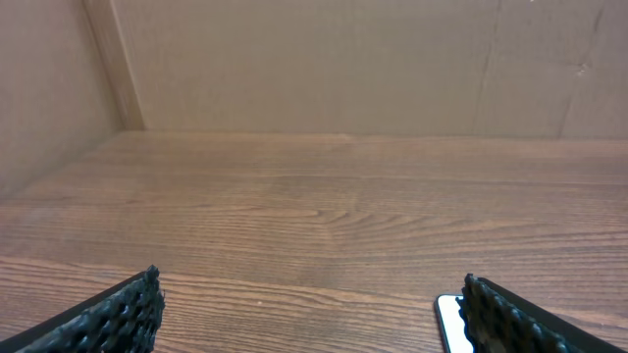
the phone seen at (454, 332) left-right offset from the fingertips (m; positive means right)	+0.11
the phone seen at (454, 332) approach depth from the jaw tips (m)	0.10
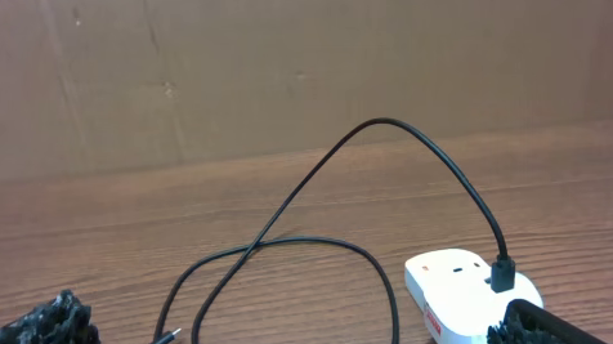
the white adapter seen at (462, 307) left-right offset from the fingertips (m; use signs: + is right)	+0.10
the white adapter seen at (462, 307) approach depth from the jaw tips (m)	0.13
